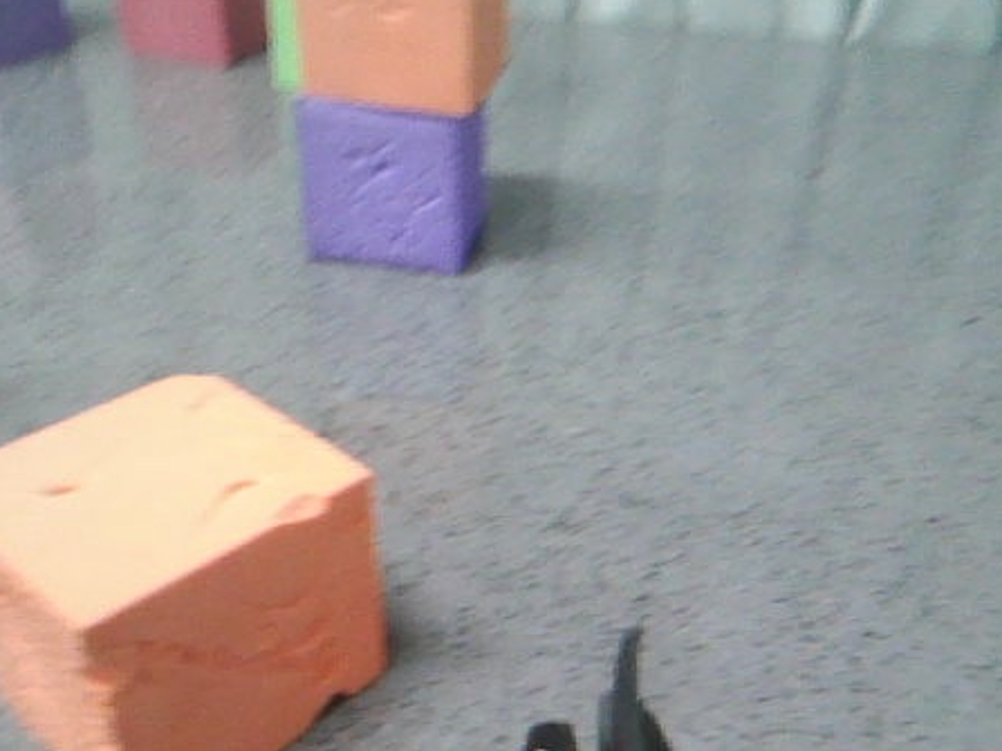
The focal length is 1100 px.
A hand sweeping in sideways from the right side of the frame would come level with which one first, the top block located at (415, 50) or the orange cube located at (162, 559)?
the top block

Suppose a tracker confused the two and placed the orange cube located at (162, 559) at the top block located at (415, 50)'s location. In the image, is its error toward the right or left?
right

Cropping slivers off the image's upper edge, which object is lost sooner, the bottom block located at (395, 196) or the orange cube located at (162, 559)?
the bottom block

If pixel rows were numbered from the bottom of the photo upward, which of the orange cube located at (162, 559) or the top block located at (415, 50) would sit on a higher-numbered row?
the top block

